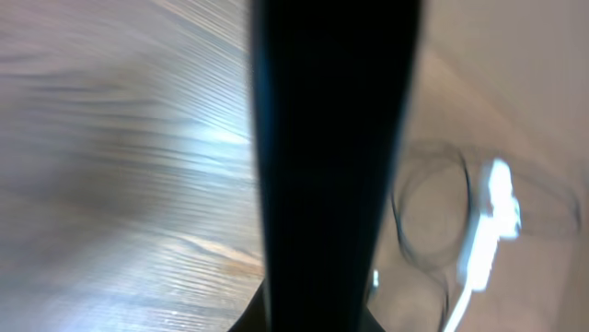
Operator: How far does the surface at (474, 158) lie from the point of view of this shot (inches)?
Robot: It's 21.4 in away.
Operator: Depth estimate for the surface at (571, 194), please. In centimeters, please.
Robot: Close to 73.4 cm.
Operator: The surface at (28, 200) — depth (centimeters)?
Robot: Its depth is about 26.0 cm.
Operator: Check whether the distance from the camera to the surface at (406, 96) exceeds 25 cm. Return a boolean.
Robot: true
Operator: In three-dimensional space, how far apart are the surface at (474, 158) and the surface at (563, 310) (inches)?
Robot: The distance is about 22.9 in.
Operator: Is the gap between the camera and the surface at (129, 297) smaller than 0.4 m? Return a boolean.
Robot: true
